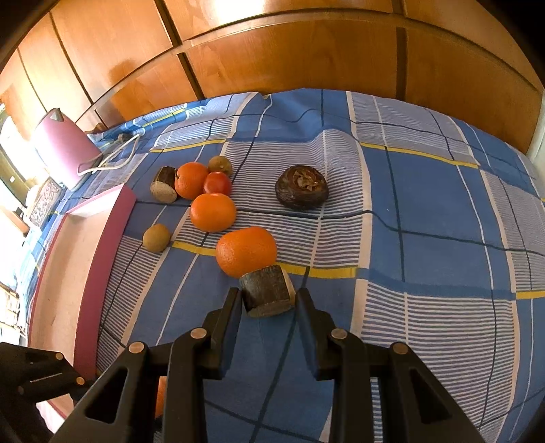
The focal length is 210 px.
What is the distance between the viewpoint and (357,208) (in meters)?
0.145

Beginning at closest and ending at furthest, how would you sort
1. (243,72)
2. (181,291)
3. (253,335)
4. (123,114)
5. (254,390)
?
(254,390) < (253,335) < (181,291) < (243,72) < (123,114)

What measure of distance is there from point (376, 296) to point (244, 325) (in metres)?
0.087

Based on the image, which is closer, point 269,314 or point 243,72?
point 269,314

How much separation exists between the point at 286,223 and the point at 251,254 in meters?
0.053

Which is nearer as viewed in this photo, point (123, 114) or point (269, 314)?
point (269, 314)

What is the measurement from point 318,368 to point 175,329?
116 mm

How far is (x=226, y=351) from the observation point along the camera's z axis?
0.075m

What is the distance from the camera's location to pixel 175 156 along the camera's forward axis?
0.895ft

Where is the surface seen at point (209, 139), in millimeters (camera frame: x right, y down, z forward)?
(-83, -139, 266)

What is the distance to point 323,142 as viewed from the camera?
0.635ft

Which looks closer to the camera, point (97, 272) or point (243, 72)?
point (97, 272)

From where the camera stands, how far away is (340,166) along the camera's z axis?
0.171 meters

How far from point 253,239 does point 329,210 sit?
7.0cm

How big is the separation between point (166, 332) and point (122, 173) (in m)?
0.311

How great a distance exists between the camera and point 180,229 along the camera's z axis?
192mm

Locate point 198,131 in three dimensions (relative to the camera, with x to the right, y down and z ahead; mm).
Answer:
(-107, -162, 279)

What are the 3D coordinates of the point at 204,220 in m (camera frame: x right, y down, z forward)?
(-0.051, -0.013, 0.163)

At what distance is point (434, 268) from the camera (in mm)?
117

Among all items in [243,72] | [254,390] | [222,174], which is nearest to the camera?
[254,390]

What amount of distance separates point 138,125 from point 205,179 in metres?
0.423

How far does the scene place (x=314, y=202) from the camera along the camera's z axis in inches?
6.25

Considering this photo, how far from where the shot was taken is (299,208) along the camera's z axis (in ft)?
0.540
